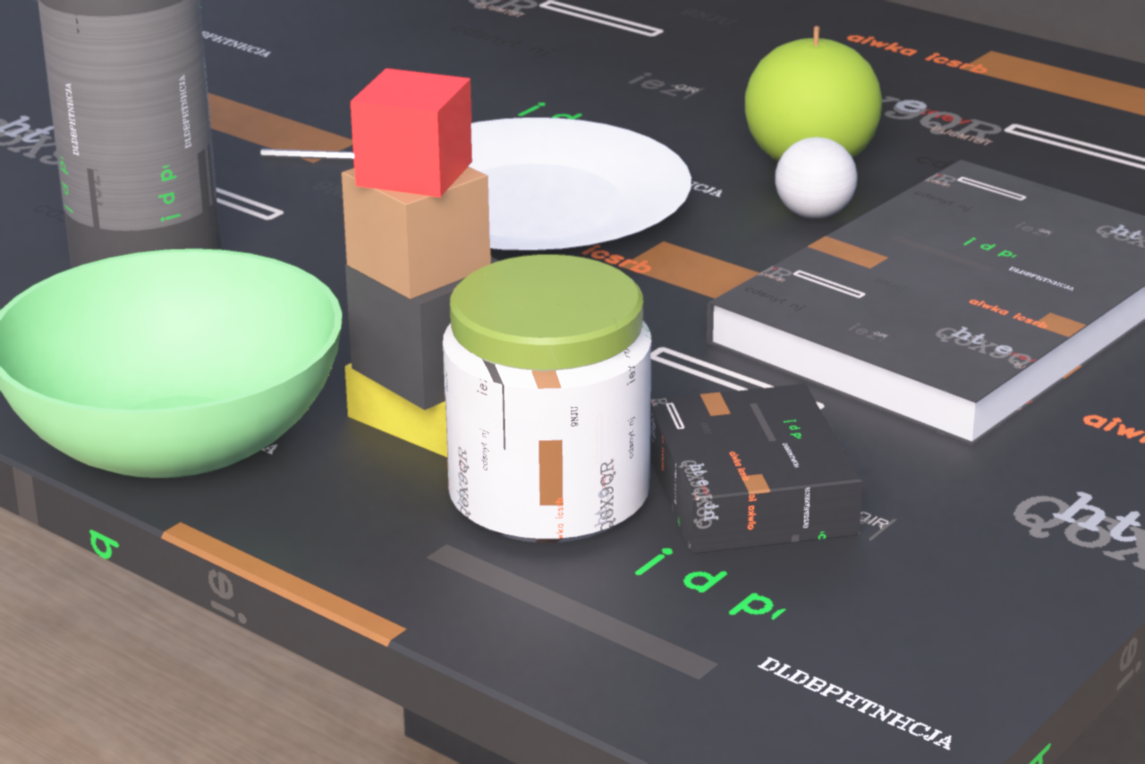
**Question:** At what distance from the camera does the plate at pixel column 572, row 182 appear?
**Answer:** Approximately 1283 millimetres

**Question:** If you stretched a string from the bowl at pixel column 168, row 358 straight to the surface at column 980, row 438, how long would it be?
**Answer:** Approximately 373 millimetres

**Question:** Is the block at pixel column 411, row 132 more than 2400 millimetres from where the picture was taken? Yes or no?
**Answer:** No

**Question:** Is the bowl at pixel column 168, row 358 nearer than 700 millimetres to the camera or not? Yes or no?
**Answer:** No

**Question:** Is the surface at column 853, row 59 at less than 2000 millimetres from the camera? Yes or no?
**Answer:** Yes

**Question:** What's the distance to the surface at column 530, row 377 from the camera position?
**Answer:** Approximately 935 millimetres

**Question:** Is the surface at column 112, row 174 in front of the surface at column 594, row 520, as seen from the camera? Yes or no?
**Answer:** No

